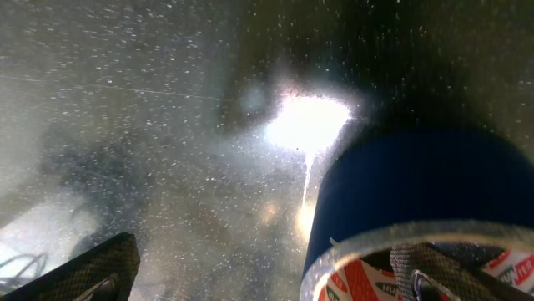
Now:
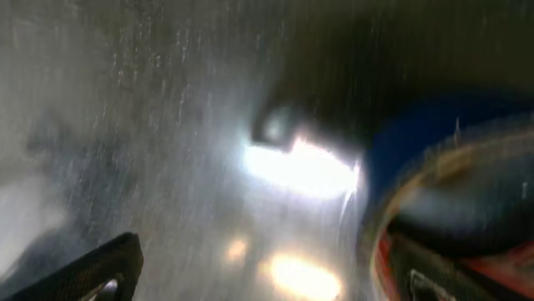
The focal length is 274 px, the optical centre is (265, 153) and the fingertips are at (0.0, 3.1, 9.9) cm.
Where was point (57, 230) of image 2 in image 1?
[90, 237]
